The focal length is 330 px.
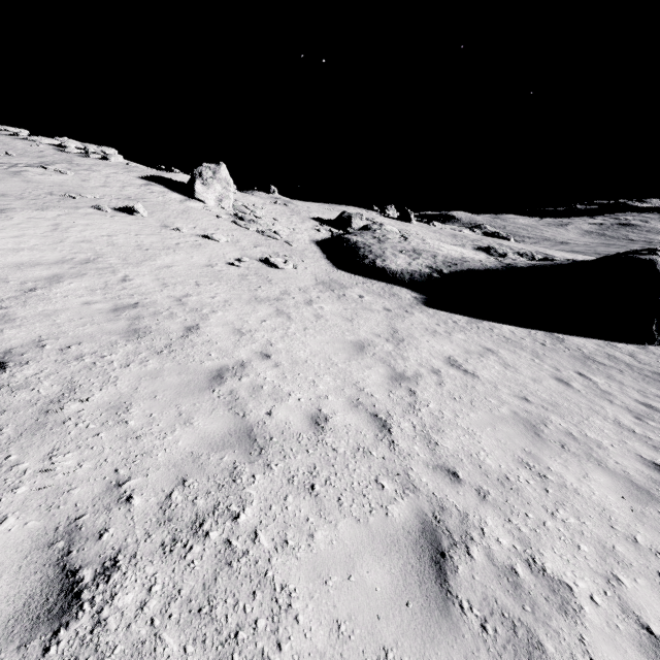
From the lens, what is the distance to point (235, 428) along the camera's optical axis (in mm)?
4562

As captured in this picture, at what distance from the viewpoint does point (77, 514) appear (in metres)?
3.04

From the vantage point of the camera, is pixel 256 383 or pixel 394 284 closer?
pixel 256 383

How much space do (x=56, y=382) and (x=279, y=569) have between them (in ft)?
14.2

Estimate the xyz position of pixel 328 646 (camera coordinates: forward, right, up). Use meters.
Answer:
(2.40, -0.01, -2.30)

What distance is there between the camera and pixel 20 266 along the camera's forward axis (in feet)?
30.4

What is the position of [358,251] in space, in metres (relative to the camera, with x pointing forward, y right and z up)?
(22.28, 1.91, 5.33)

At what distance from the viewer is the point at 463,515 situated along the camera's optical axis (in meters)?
3.83

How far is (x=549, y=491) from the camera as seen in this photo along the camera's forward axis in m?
4.53

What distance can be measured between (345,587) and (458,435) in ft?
11.0

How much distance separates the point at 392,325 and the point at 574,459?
675 centimetres

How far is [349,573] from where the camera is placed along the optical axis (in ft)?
9.59

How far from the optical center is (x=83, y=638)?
2230 mm

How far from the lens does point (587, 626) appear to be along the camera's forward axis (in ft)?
9.41

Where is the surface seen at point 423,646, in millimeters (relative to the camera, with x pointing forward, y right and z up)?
(2502, 708, -2396)

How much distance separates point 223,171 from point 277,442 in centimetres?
2658

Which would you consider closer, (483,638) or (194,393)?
(483,638)

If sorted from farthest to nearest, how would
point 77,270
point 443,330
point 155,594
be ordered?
point 443,330 → point 77,270 → point 155,594

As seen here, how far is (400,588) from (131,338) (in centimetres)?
625

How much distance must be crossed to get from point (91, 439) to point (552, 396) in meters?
9.25

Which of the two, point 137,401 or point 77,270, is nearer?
point 137,401

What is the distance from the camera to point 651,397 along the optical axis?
373 inches

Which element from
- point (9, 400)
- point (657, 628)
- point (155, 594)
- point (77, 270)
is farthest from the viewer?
point (77, 270)
